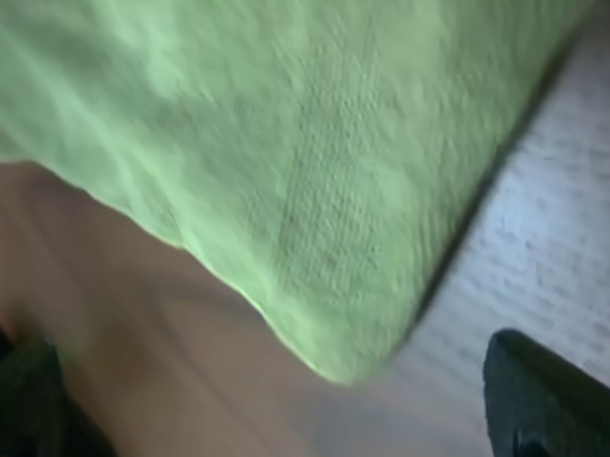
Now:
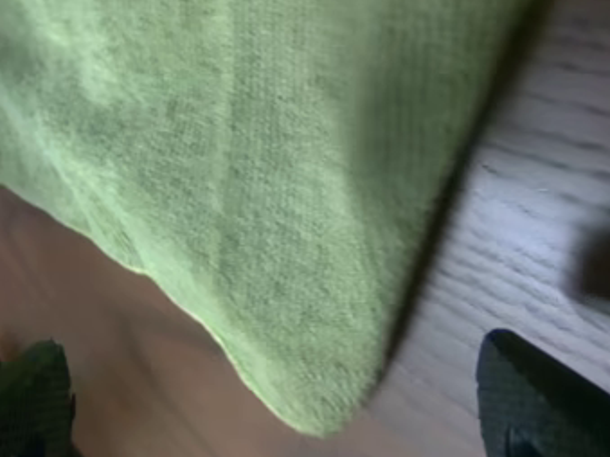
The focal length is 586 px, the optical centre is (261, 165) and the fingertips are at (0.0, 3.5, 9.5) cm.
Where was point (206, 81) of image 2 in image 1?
[275, 84]
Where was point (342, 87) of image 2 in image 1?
[404, 99]
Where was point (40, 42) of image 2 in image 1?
[106, 38]
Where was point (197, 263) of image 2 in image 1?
[256, 239]
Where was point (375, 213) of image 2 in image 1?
[425, 201]
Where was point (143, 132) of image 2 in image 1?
[209, 123]
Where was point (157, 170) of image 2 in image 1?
[222, 157]
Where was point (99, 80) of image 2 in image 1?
[166, 74]
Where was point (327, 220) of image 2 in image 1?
[381, 206]
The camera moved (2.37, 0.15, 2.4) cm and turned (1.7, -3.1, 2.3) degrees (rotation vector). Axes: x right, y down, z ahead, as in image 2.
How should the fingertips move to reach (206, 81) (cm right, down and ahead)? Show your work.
In image 1: (275, 84)
Lens distortion: small
Corrected for the turn = (275, 84) rotated by (-1.7, 3.1, -2.3) degrees = (304, 100)
Disparity in x = 304 - 206 = 98 px
Pixels from centre = 304 - 261 = 43 px
Depth = (focal length * move right - pixels from centre * move ahead) / disparity = (586 * 2.37 - 43 * 2.4) / 98 = (1388.82 - 103.2) / 98 = 1285.62 / 98 = 13.1 cm
Right of the camera = (x - centre x) * depth / focal length = (206 - 261) * 13.1 / 586 = -1.2 cm
Down from the camera = (y - centre y) * depth / focal length = (81 - 165) * 13.1 / 586 = -1.9 cm
Offset = (right, down, depth) - fingertips = (-1.2, -1.9, 13.1) - (0.0, 3.5, 9.5) = (-1.2, -5.4, 3.6) cm
Between the fingers? no
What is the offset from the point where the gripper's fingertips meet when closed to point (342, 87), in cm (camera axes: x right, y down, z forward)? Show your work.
In image 1: (404, 99)
Lens distortion: small
Corrected for the turn = (404, 99) rotated by (-1.7, 3.1, -2.3) degrees = (435, 109)
Disparity in x = 435 - 342 = 93 px
Pixels from centre = 435 - 261 = 174 px
Depth = (focal length * move right - pixels from centre * move ahead) / disparity = (586 * 2.37 - 174 * 2.4) / 93 = (1388.82 - 417.6) / 93 = 971.22 / 93 = 10.4 cm
Right of the camera = (x - centre x) * depth / focal length = (342 - 261) * 10.4 / 586 = 1.4 cm
Down from the camera = (y - centre y) * depth / focal length = (87 - 165) * 10.4 / 586 = -1.4 cm
Offset = (right, down, depth) - fingertips = (1.4, -1.4, 10.4) - (0.0, 3.5, 9.5) = (1.4, -4.9, 0.9) cm
Between the fingers? no
